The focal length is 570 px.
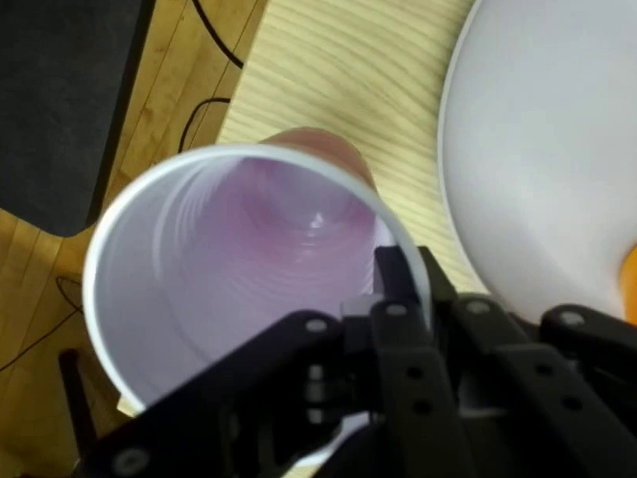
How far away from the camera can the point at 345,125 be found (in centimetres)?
29.5

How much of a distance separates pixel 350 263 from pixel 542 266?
11.6cm

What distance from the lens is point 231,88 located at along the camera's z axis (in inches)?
44.88

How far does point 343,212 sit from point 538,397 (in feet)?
0.536

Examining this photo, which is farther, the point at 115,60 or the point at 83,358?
the point at 83,358

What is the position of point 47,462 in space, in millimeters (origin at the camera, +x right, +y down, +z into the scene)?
(-755, 622, 1578)

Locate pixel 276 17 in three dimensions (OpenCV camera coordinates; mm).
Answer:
(-21, -111, 284)

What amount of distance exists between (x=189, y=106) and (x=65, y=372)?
2.383 feet

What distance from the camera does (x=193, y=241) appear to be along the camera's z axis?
0.202 m

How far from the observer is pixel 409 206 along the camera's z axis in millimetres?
302

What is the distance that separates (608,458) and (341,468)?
37 millimetres

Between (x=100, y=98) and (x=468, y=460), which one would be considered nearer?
(x=468, y=460)

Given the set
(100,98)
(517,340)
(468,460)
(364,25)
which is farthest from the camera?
(100,98)

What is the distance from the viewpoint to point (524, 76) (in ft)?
0.863

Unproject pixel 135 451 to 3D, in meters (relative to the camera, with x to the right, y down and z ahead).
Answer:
(-0.028, 0.033, 0.087)

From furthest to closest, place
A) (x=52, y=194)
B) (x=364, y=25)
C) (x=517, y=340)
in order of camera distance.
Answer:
(x=52, y=194) → (x=364, y=25) → (x=517, y=340)

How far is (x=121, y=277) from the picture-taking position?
0.163 m

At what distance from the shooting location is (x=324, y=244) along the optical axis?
0.246 metres

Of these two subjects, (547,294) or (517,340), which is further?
(547,294)

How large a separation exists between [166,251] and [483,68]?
0.171 m

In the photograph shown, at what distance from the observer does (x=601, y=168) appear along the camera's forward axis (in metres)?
0.270

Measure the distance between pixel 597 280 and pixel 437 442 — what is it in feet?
0.789

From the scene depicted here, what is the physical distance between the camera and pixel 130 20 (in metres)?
0.290
